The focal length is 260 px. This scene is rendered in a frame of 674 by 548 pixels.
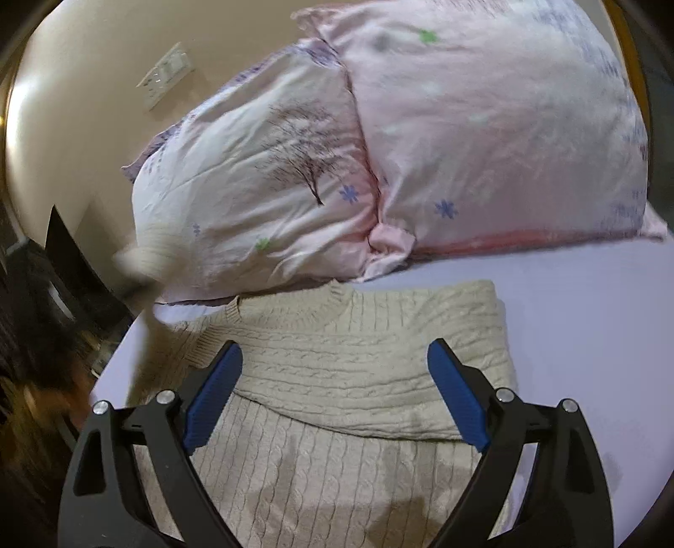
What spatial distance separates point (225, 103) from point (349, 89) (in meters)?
0.181

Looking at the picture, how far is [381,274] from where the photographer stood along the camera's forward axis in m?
0.312

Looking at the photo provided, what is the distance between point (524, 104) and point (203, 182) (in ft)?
1.312

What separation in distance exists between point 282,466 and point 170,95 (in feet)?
2.252

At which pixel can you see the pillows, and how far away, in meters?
(379,148), 0.268 meters

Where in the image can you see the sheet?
(590, 316)

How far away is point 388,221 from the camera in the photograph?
29.9 cm

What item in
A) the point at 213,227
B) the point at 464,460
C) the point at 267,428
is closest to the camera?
the point at 464,460

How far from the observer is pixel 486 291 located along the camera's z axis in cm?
20.7

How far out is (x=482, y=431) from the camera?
59 millimetres

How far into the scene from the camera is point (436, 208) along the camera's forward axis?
25.8cm

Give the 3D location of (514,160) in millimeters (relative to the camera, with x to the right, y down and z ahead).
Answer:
(176, -114, 192)

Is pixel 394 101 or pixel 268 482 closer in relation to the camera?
pixel 268 482

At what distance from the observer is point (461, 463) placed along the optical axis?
0.139 metres

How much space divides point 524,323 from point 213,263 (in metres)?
0.390

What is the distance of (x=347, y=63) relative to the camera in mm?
249

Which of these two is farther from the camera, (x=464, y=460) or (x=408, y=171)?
(x=408, y=171)

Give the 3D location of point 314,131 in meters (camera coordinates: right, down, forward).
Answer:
(-0.026, -0.171, 0.273)

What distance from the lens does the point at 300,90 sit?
10.28 inches

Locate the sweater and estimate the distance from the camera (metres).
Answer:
[337, 380], 0.239 metres
